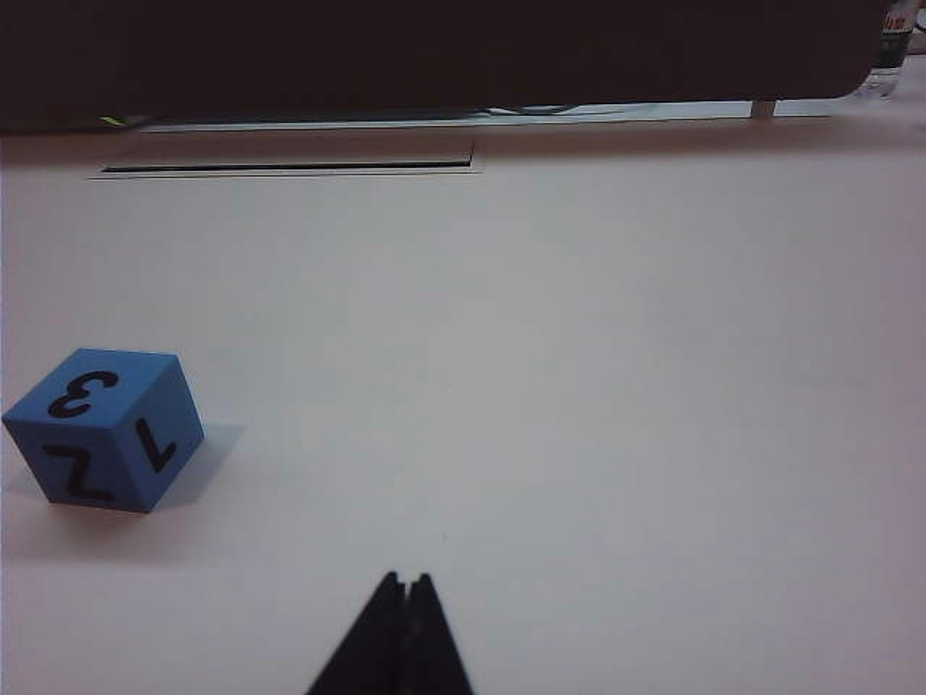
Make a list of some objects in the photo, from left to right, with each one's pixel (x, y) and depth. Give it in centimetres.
blue numbered cube: [107, 429], 25.4 cm
clear plastic bottle: [881, 89], 75.3 cm

